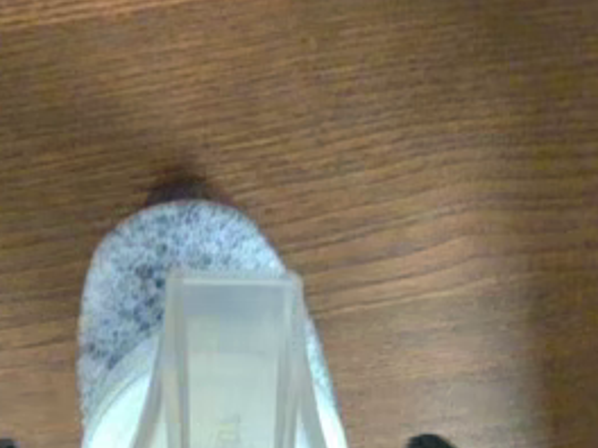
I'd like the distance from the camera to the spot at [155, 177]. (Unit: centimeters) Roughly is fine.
23 cm
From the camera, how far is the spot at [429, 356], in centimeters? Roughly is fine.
25 cm
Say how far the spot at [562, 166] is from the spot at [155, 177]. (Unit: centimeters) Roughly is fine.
13 cm
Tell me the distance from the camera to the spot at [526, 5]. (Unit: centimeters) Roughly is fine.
24 cm
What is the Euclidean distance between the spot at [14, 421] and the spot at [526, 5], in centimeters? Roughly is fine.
21 cm
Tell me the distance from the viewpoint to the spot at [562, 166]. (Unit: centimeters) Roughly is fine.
24 cm
